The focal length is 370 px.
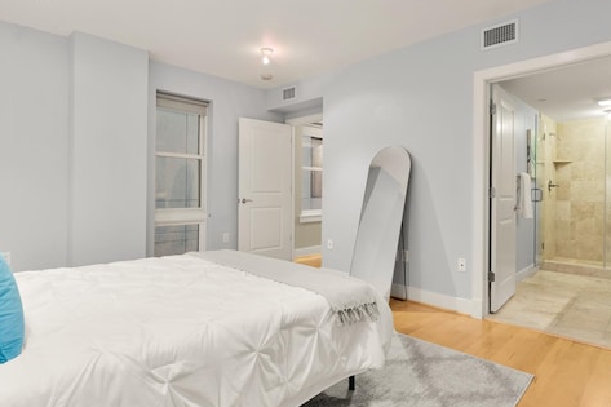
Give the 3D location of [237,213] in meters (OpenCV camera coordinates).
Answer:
(-0.92, 0.13, 5.06)

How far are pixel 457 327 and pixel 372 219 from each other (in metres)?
1.34

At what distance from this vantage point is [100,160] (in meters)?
3.63

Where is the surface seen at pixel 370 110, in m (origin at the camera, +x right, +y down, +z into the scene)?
(0.71, -1.02, 4.00)

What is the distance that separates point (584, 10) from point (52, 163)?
458 centimetres

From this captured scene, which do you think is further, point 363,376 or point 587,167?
point 587,167

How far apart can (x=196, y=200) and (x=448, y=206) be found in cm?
311

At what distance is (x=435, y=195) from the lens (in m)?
3.47

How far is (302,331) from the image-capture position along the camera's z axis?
161 cm

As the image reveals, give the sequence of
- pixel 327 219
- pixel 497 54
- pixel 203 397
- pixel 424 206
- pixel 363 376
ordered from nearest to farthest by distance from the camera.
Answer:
pixel 203 397 → pixel 363 376 → pixel 497 54 → pixel 424 206 → pixel 327 219

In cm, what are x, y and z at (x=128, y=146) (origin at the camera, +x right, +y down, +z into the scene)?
(-178, -58, 381)

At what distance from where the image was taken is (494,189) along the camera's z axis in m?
3.18

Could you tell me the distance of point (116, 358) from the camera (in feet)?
3.81

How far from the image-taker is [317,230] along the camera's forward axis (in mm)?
6704

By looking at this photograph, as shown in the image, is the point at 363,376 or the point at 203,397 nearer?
the point at 203,397

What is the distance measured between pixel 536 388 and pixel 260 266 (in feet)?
5.64

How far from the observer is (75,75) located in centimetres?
351

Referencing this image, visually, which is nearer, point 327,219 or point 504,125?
point 504,125

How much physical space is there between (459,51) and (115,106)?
3307 millimetres

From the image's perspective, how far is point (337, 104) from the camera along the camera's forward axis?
435cm

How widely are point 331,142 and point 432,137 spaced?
1.29 m

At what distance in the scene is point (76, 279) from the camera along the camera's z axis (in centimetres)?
203

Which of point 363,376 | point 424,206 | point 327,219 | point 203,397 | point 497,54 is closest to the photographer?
point 203,397
